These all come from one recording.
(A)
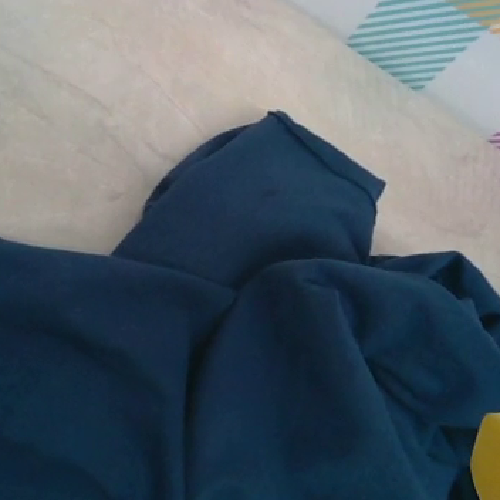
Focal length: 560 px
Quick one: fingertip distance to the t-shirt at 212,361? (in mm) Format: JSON {"result_mm": 162}
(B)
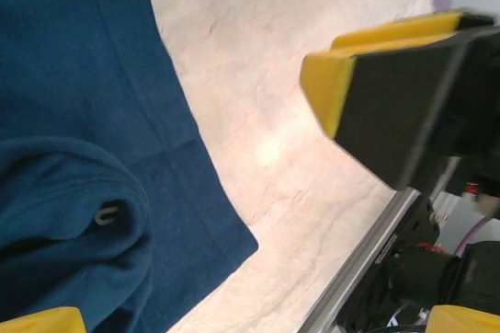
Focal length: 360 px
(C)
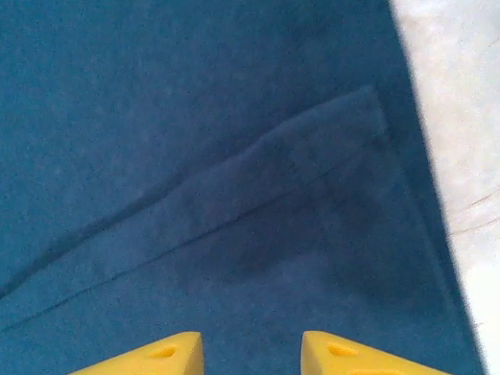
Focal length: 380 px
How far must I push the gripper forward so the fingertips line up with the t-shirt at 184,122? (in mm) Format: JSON {"result_mm": 51}
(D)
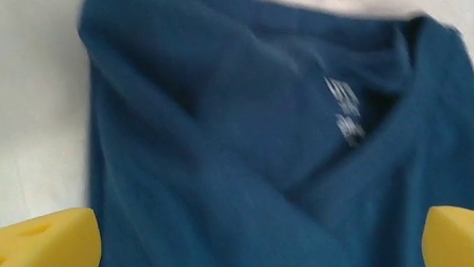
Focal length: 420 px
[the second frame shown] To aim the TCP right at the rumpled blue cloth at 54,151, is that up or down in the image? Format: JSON {"result": "up"}
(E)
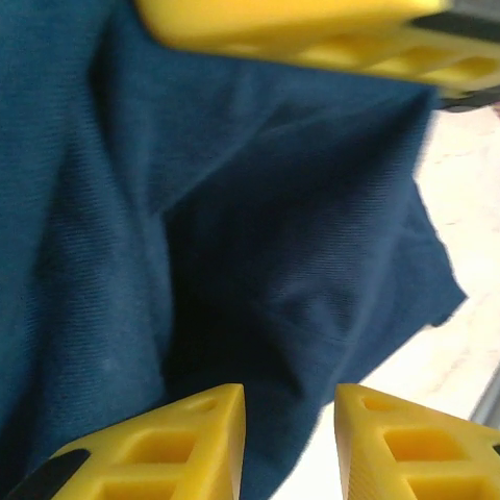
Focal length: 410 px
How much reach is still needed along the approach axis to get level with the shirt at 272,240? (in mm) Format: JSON {"result_mm": 24}
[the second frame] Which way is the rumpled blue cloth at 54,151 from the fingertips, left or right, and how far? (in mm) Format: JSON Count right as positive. {"right_mm": -76}
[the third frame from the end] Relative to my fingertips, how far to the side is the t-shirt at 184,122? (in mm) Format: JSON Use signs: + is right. {"right_mm": -21}
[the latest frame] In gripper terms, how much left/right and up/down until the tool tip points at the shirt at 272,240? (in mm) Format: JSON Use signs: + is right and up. {"right_mm": -4, "up_mm": 30}
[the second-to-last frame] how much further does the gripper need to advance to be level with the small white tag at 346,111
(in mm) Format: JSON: {"result_mm": 128}
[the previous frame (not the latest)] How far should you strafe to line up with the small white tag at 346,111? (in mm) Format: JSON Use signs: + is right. {"right_mm": 48}
